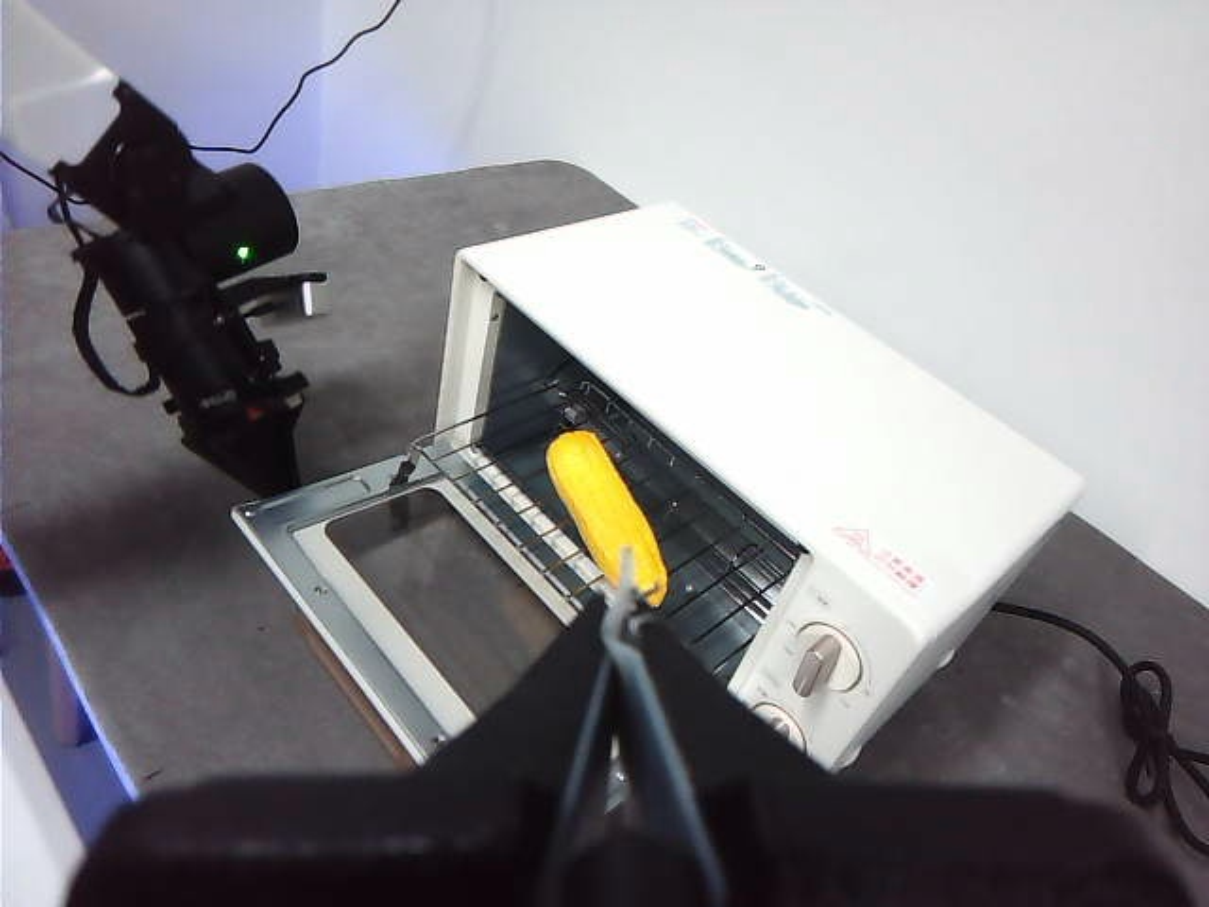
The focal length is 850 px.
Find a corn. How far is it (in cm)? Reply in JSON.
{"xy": [607, 509], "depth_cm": 52.2}
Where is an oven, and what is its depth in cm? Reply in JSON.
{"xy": [794, 378], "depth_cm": 52.4}
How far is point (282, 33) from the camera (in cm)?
144.0
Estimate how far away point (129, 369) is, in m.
0.669
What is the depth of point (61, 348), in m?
0.667
